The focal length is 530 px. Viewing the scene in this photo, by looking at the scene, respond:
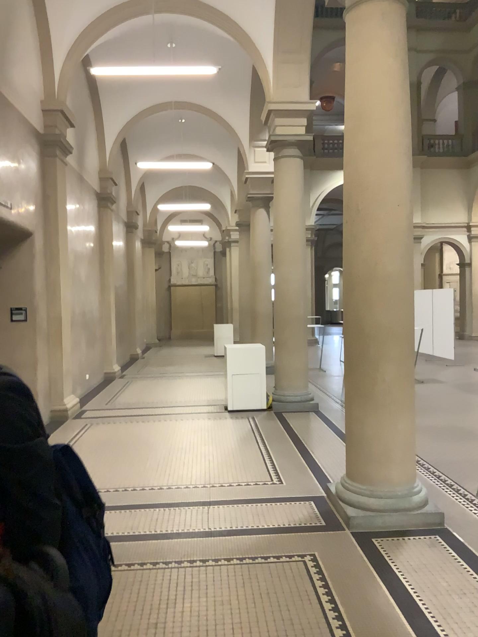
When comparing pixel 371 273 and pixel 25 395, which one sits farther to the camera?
pixel 371 273

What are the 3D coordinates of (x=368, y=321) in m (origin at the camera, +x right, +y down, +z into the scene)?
(0.99, 0.07, 4.05)

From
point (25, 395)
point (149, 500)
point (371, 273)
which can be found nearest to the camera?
point (25, 395)

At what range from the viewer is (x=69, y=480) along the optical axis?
133 centimetres

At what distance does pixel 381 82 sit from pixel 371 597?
3467mm

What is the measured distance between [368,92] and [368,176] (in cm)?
62

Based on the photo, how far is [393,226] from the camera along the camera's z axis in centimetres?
399

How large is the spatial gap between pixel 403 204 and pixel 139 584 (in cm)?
315

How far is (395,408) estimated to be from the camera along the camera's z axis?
13.2ft

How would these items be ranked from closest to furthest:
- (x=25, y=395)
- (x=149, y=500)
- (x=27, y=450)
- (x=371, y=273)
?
(x=27, y=450) → (x=25, y=395) → (x=371, y=273) → (x=149, y=500)

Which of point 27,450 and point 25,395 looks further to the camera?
point 25,395

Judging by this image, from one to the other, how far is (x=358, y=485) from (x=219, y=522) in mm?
1100

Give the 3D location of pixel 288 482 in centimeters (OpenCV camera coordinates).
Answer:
(45, 153, 476)

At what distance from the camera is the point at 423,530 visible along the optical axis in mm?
3797

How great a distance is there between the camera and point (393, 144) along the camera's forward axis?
400 cm

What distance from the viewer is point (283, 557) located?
344 centimetres

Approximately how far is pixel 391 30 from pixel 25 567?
13.9ft

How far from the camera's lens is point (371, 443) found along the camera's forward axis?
4066mm

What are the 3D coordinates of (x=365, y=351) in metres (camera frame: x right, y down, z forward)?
(0.98, 0.30, 4.07)

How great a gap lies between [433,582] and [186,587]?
1446 mm

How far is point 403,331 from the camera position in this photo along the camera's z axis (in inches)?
157

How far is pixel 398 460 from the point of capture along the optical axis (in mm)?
4055

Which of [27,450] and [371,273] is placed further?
[371,273]
